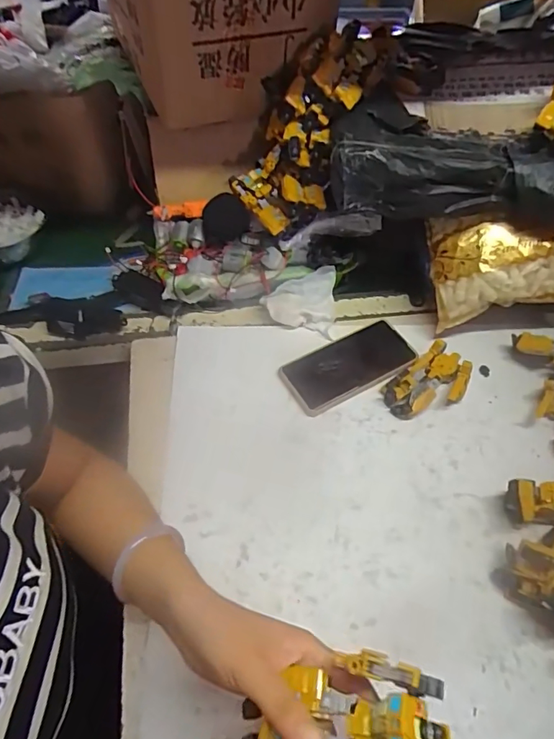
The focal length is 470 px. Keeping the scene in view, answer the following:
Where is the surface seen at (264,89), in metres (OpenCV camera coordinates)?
(-0.014, -0.330, 0.549)

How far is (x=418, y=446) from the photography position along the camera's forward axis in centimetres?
53.0

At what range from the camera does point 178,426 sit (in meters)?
0.52

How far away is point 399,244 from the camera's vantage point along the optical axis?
62.1 cm

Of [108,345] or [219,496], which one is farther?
[108,345]

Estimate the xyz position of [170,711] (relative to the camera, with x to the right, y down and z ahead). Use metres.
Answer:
(-0.086, 0.277, 0.377)

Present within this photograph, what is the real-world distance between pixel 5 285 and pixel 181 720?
0.55m

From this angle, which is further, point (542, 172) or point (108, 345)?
point (108, 345)

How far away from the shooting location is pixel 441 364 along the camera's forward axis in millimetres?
560

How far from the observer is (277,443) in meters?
0.51

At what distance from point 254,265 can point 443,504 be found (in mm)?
358

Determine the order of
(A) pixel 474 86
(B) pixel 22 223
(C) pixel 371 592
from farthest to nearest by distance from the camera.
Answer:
(B) pixel 22 223, (A) pixel 474 86, (C) pixel 371 592

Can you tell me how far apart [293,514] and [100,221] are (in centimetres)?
52.9

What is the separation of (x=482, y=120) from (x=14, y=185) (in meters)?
0.61

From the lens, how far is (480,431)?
1.777 feet

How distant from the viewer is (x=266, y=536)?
44.2cm

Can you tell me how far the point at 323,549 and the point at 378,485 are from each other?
0.308 feet

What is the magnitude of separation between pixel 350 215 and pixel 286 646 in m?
0.44

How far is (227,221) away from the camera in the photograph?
597 millimetres

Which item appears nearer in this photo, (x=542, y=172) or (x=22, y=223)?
(x=542, y=172)

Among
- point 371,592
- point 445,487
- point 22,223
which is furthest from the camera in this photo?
point 22,223

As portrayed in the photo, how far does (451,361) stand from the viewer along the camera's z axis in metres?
0.56

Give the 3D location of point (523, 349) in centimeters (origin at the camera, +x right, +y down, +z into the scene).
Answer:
(30.4, -2.4, 57.5)
